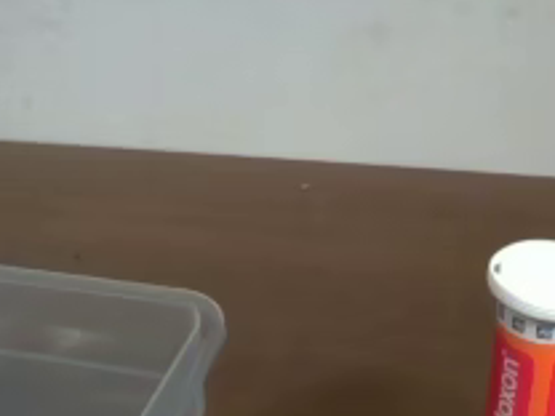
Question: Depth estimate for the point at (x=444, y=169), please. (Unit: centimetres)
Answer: Approx. 60.9 centimetres.

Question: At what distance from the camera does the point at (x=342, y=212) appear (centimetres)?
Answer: Approx. 55.7 centimetres.

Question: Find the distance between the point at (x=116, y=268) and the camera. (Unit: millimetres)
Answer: Approx. 500 millimetres.

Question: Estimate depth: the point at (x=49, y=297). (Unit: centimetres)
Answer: Approx. 29.1 centimetres.

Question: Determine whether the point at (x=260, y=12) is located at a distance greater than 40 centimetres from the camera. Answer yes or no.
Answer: Yes.

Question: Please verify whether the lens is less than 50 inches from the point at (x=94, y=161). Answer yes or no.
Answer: Yes.

